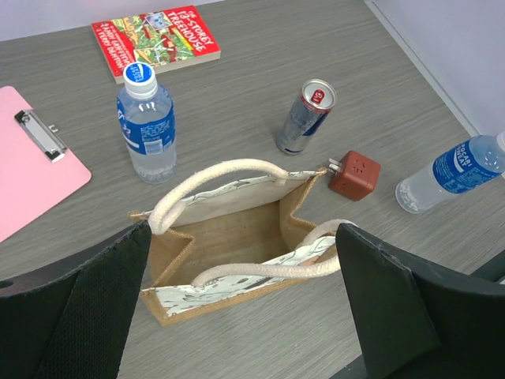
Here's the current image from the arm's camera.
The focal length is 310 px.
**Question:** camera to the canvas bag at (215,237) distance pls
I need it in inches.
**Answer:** 17.9 in or so.

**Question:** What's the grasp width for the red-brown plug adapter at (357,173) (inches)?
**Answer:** About 3.1 in, judging by the image.

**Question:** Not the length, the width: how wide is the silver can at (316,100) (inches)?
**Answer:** The silver can at (316,100): about 1.9 in.

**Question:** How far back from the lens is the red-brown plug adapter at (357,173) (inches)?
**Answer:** Maybe 19.0 in.

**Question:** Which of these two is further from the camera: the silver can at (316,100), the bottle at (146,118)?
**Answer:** The more distant is the silver can.

